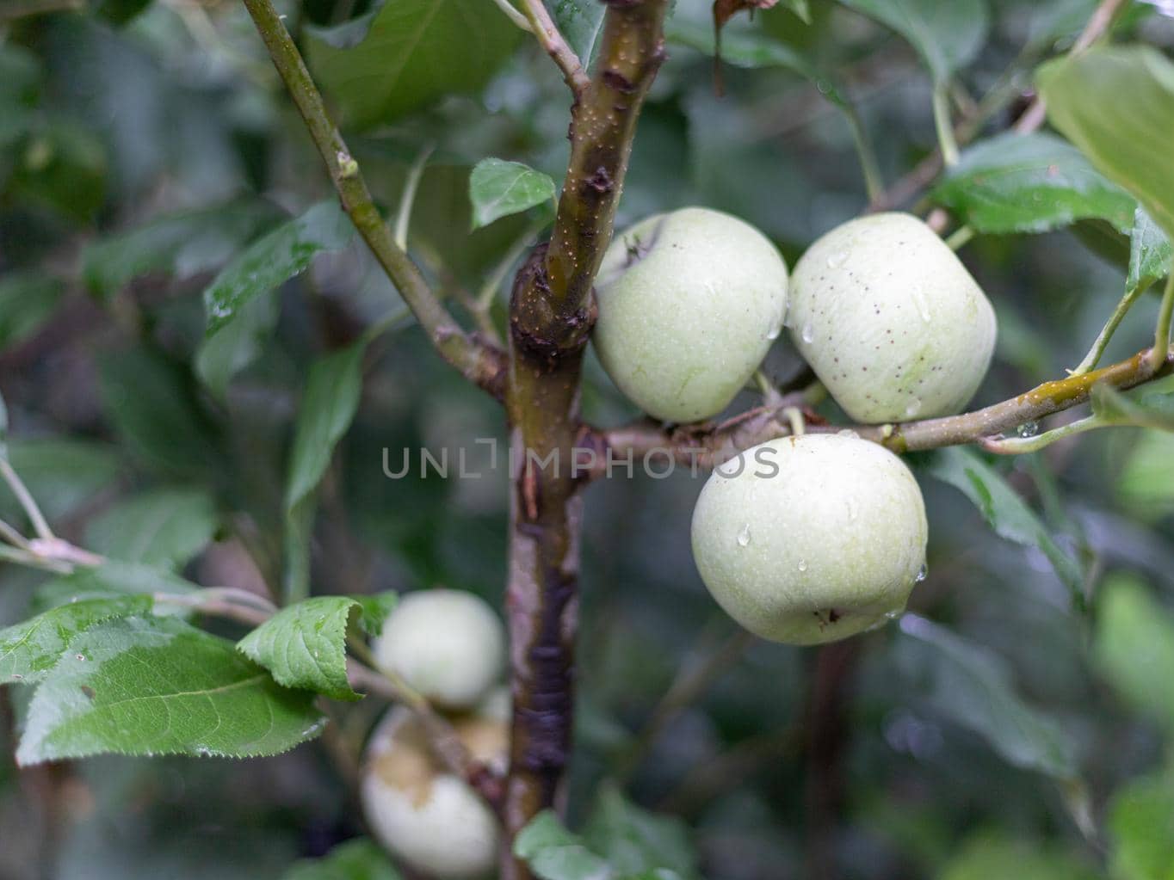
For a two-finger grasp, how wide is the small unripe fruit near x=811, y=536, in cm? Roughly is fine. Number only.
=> 6
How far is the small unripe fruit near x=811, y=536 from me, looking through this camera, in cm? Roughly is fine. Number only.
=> 39
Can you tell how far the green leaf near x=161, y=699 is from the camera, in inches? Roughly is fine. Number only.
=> 15
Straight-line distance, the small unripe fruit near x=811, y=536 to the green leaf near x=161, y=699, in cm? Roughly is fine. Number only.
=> 17
